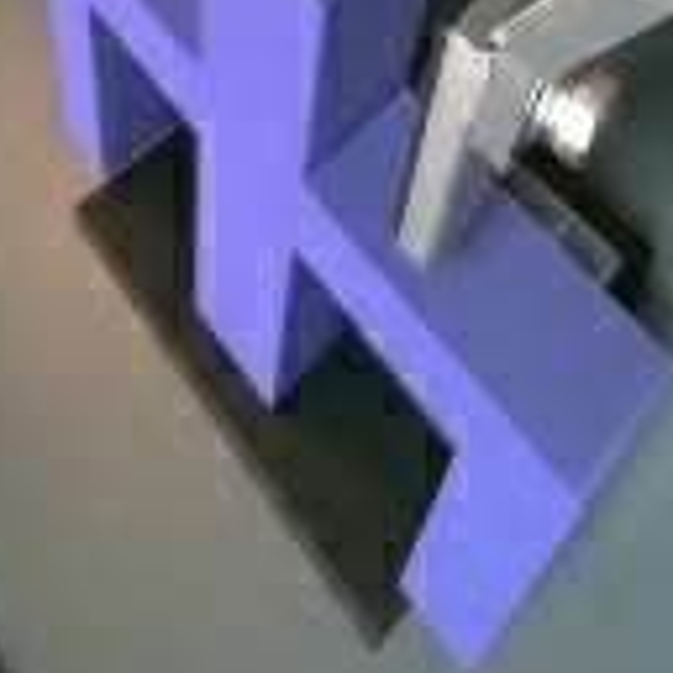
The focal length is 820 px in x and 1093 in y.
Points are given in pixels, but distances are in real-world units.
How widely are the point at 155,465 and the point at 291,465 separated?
0.078 meters

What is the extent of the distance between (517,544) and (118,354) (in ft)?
0.520

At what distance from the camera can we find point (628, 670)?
0.687 feet

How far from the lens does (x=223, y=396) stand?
0.690 ft

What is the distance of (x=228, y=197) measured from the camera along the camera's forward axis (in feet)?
0.581

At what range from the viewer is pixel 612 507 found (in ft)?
0.683

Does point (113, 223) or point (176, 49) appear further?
point (113, 223)

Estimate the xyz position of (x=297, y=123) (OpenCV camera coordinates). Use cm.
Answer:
(-0.7, -2.9, 14.7)

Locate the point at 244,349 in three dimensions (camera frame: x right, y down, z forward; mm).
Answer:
(-23, 2, 207)

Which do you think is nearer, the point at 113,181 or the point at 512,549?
the point at 512,549

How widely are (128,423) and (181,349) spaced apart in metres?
0.068

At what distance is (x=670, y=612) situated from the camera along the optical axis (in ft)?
0.671

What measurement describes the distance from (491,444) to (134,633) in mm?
170

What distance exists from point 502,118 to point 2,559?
256mm

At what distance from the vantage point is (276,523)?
249 millimetres

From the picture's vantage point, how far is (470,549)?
0.168 m

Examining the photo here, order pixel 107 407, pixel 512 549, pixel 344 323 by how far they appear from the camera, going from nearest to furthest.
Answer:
1. pixel 512 549
2. pixel 344 323
3. pixel 107 407

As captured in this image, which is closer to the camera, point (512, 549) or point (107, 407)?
point (512, 549)

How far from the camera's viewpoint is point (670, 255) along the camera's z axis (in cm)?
19.8

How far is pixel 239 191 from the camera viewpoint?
173 millimetres

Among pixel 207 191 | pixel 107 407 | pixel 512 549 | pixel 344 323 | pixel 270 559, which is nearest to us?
pixel 512 549

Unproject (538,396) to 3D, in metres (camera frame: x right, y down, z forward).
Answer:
(0.033, 0.007, 0.144)

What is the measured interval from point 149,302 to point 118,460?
2.84 inches
